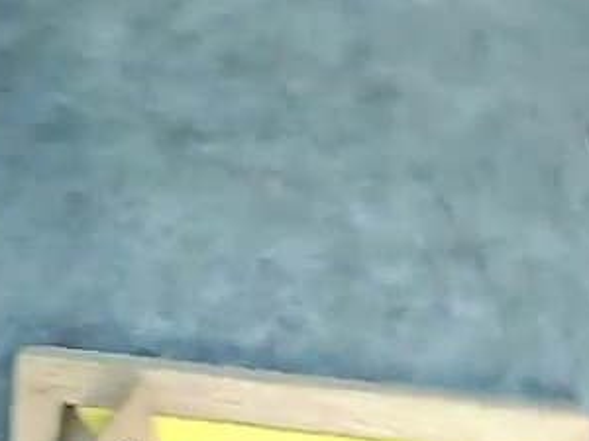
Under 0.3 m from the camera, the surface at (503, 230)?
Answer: yes
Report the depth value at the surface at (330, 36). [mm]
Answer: roughly 184 mm
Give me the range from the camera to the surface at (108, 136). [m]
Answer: roughly 0.184 m
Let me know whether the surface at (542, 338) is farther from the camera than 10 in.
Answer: no
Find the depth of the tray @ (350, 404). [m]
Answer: roughly 0.179 m
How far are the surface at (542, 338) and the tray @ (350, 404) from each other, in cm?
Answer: roughly 4.3 cm
